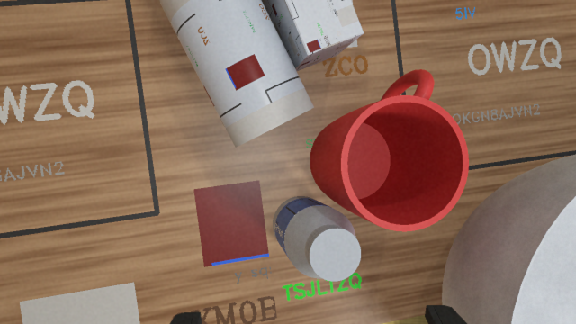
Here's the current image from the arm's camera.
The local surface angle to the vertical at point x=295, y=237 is 26°.
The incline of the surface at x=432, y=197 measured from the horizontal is 89°.
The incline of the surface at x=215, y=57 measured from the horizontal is 34°.
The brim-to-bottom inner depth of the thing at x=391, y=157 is 3.7 inches.
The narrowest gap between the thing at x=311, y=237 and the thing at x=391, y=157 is 0.2 inches.
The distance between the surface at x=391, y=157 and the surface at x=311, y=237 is 5.2 inches.
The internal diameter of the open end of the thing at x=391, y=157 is 2.8 inches.
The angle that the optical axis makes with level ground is 80°.
